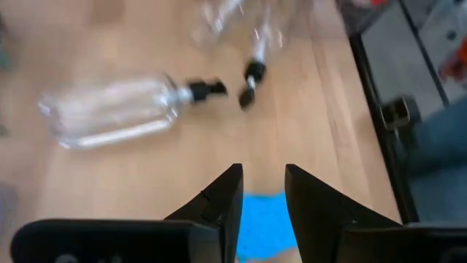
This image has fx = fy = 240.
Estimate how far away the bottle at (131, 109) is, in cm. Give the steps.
Actual span: about 21.9 cm
Edge pixels: (48, 124), (226, 93)
Span in pixels = sqrt((226 - 48)^2 + (124 - 93)^2) = 181 px
Distance from the camera = focal length * actual span / span in pixels = 240 * 21.9 / 181 = 29.0 cm
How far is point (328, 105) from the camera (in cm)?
41.4
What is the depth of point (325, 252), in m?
0.06
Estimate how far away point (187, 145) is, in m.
0.32
